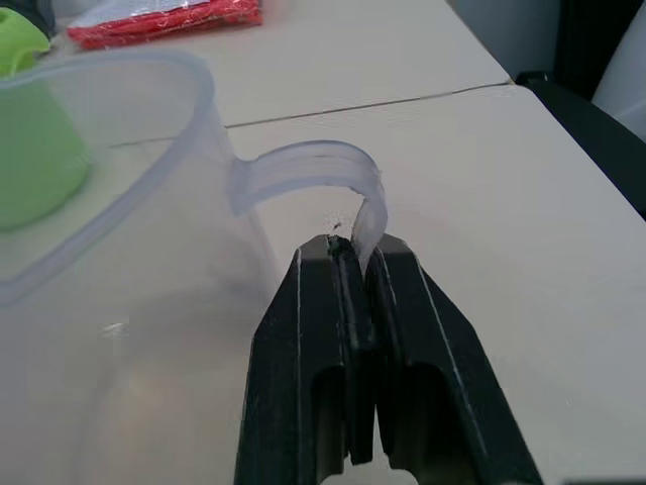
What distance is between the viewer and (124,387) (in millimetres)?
141

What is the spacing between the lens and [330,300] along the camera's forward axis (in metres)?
0.07

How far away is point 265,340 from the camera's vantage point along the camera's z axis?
2.46 inches

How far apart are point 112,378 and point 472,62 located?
0.956 feet

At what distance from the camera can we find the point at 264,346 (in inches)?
2.43

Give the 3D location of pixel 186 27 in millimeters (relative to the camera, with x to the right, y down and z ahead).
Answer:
(-136, -208, 390)

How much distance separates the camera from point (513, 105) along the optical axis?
0.24 meters

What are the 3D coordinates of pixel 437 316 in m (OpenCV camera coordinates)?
(0.018, 0.013, 0.064)

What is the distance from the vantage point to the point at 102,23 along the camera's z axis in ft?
1.25

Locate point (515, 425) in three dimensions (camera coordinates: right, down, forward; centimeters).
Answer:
(2.7, 2.7, 5.6)

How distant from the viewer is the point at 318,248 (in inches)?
3.05

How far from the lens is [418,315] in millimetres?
63

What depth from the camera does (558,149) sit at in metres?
0.21
